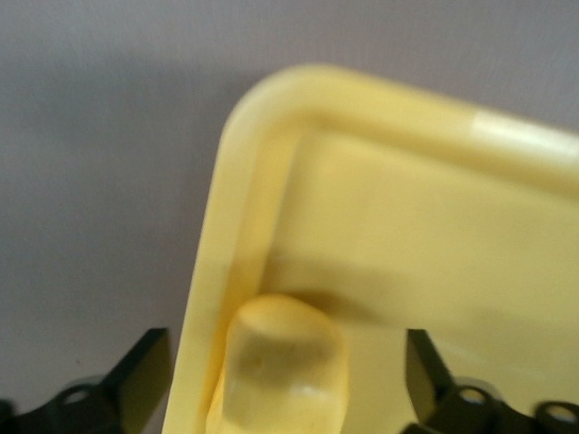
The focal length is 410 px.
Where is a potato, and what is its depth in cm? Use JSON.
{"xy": [290, 358], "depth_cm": 18.0}
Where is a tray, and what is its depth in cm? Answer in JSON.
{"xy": [448, 219], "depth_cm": 18.9}
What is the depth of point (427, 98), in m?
0.161
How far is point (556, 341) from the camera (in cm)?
19.5
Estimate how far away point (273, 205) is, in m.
0.197
